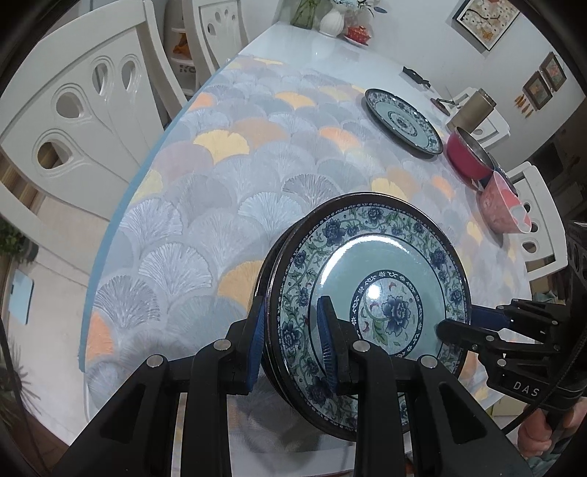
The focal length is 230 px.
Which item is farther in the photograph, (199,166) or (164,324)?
(199,166)

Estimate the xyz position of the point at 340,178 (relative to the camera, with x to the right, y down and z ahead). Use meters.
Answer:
(0.051, -0.070, 0.224)

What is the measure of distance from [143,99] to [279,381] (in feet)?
1.35

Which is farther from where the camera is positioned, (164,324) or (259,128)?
(259,128)

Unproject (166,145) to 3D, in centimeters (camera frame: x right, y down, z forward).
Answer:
(-12.2, -9.8, 18.1)

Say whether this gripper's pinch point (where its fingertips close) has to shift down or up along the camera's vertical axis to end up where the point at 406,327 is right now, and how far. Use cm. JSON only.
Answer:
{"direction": "down", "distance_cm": 2.6}

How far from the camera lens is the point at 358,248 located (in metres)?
0.15

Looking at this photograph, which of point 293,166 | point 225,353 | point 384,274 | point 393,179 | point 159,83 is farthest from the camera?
point 159,83

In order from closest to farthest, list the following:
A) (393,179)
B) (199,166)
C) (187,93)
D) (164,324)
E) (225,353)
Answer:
(225,353) < (164,324) < (199,166) < (393,179) < (187,93)

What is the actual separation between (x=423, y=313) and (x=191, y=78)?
1.22 meters

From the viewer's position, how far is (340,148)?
0.25 meters

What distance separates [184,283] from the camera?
14.4 centimetres

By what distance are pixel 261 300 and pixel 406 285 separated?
0.367ft

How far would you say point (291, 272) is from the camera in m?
0.12

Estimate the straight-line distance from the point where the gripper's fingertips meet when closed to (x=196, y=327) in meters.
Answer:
0.07

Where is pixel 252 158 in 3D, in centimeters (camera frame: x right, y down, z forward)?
(-3.7, -8.4, 20.3)

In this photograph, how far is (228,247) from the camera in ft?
0.54

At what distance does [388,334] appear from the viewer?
13.8 cm

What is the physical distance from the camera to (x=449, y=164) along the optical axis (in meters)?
0.34

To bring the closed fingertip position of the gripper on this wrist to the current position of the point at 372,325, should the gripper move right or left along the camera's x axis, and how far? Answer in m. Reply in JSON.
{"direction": "right", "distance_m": 0.055}

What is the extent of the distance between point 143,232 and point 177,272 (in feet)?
0.14

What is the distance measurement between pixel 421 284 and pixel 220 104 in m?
0.28

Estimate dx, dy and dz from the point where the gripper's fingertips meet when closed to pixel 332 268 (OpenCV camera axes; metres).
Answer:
(0.026, -0.020, 0.011)

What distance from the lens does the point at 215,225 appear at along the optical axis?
0.549 feet

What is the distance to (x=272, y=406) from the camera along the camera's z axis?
12.7 cm

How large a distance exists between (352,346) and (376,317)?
74mm

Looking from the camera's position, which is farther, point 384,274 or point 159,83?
point 159,83
